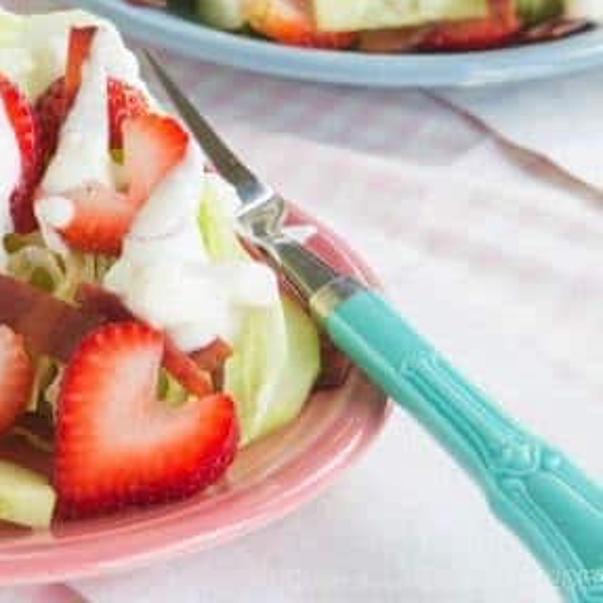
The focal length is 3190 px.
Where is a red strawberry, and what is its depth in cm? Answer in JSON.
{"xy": [133, 427], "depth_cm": 65.9}
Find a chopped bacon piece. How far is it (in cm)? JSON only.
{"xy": [26, 312], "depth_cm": 67.8}
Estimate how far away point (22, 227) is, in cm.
70.2
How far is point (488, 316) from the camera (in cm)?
79.1
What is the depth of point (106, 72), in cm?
70.9
